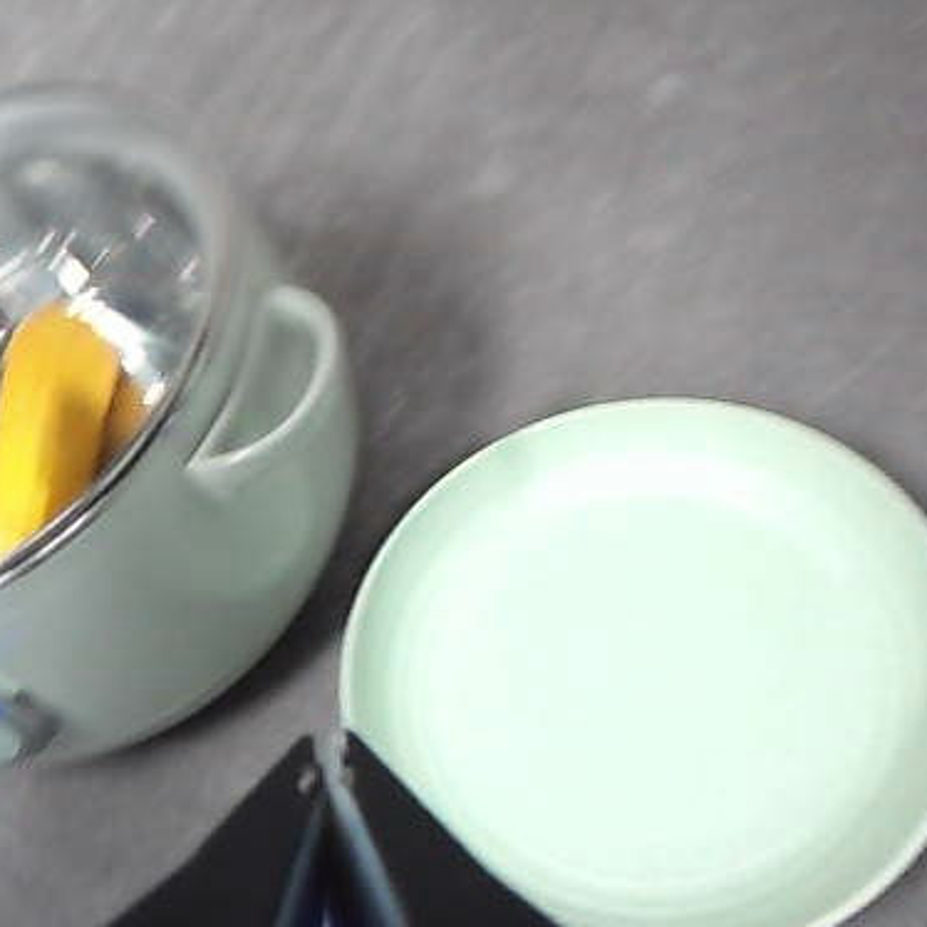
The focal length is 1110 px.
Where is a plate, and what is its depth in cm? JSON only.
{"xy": [665, 650], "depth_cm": 38.8}
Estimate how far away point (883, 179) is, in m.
0.453
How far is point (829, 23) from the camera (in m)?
0.504
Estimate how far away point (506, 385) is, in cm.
47.4
